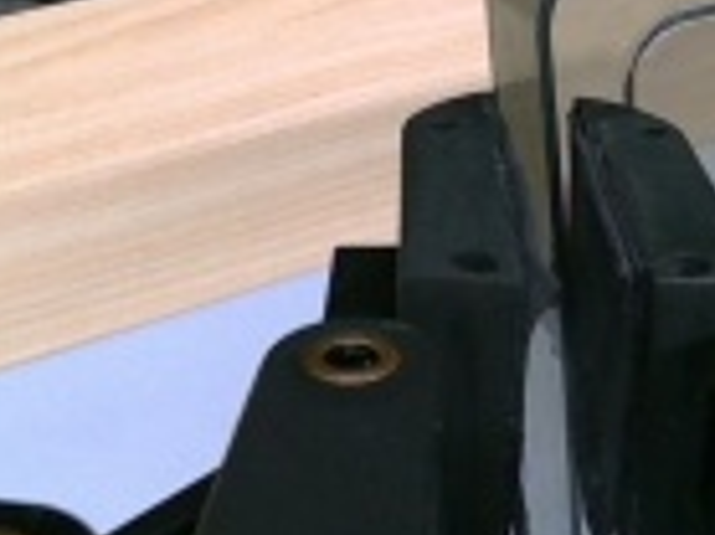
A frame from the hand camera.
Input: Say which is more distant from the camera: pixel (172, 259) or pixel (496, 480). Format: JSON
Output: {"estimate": "pixel (172, 259)"}
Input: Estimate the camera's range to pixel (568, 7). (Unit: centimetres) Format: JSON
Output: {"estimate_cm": 10.8}
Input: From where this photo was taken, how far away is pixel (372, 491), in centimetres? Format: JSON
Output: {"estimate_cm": 6.4}
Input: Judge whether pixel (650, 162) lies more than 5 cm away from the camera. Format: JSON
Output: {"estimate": true}
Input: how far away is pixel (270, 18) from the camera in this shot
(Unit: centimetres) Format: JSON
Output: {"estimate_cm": 28.4}
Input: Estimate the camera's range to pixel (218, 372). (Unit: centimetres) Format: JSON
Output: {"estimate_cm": 21.9}
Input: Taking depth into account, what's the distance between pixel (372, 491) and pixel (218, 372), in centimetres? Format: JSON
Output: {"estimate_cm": 15.7}
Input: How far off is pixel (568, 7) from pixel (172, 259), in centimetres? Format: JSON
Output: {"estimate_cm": 15.7}
